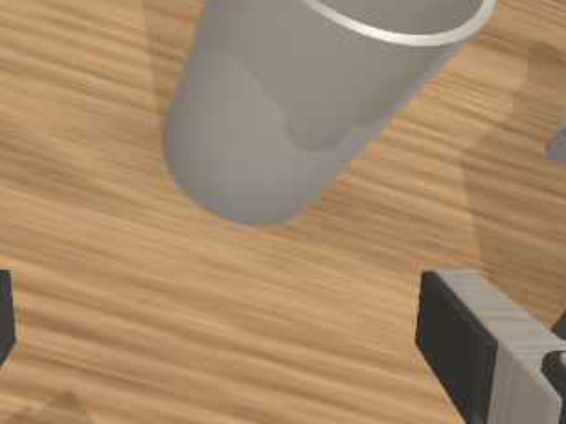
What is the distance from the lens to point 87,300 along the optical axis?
7.01 inches

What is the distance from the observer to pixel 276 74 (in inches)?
5.48

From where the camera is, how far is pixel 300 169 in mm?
174

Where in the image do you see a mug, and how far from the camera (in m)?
[307, 63], 0.133 m

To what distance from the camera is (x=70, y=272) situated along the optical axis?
179 millimetres
